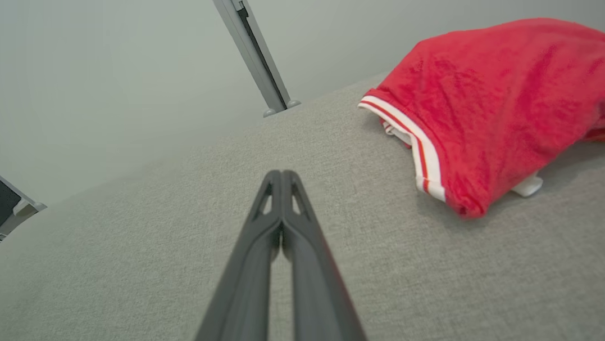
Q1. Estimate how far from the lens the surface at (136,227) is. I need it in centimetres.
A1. 32 cm

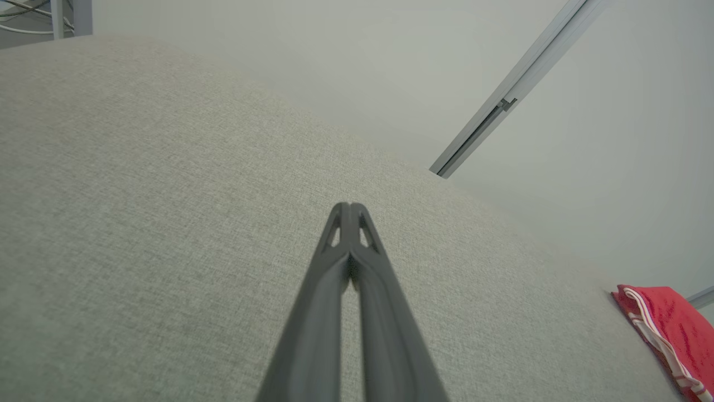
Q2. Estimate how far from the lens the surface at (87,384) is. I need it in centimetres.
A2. 11 cm

